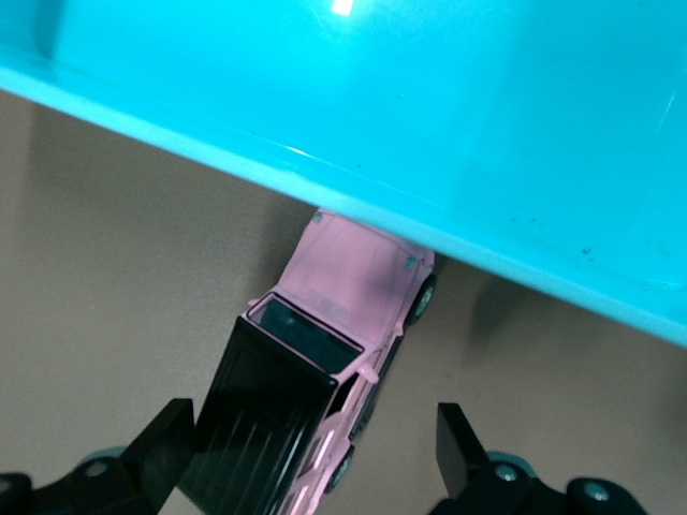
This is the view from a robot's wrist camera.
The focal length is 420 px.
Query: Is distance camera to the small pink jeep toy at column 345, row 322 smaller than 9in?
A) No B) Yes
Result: B) Yes
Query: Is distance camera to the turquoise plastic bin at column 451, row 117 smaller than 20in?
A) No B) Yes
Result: B) Yes
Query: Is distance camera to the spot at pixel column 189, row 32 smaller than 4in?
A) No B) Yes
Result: A) No
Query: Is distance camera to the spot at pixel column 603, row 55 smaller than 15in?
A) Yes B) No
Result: A) Yes
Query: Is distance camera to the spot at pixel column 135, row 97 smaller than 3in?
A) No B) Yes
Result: A) No
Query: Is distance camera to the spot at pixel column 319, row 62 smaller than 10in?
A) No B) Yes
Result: B) Yes
